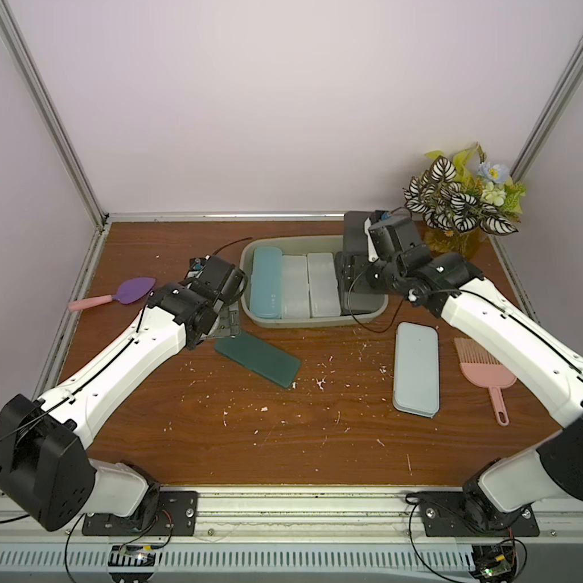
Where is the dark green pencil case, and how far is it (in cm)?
(267, 360), 93.5 cm
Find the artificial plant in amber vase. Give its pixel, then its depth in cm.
(459, 199), 89.3 cm
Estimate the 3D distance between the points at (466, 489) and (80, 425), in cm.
62.0
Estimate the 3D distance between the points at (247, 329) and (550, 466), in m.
0.635
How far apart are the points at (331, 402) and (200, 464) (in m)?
0.293
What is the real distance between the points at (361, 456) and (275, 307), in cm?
36.3
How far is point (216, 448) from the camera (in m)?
0.830
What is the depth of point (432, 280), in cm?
54.1
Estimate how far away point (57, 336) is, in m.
1.052
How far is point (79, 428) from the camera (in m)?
0.425
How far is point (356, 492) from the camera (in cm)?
78.8
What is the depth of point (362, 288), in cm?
72.7
